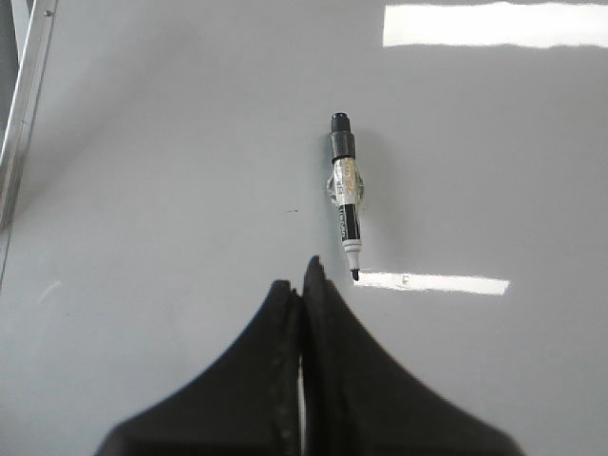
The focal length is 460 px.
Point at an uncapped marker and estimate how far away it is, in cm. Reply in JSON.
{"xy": [344, 195], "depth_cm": 36.3}
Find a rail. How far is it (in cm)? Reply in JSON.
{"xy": [21, 114], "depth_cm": 41.4}
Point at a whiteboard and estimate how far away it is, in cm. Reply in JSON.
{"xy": [172, 171], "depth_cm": 40.0}
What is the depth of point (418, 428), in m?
0.06
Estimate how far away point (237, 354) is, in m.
0.08
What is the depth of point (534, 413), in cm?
34.4
